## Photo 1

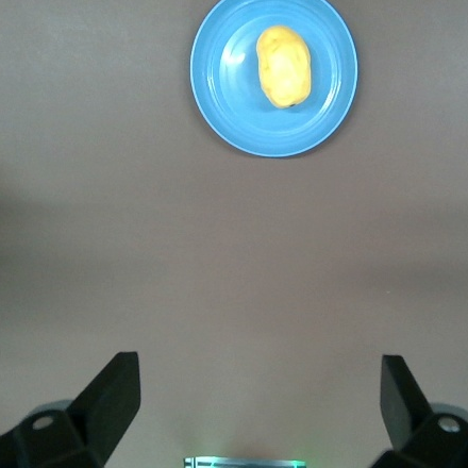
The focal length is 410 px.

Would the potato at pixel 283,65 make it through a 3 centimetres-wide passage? no
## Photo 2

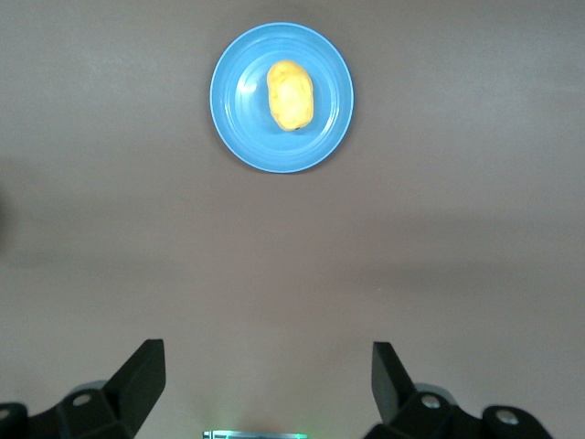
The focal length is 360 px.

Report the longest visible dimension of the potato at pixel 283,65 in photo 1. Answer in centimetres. 9.0 centimetres
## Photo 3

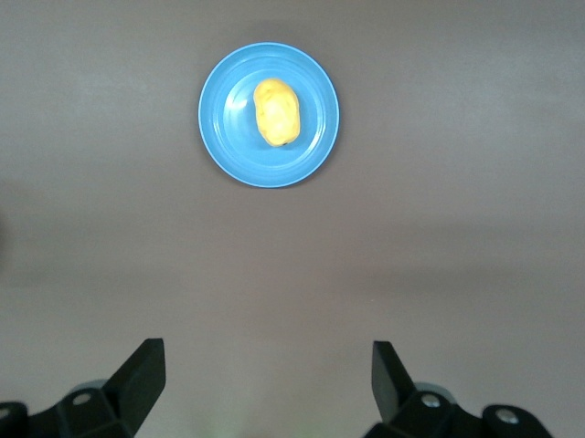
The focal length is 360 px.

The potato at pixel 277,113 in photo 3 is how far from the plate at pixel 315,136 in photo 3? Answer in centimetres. 7.3 centimetres
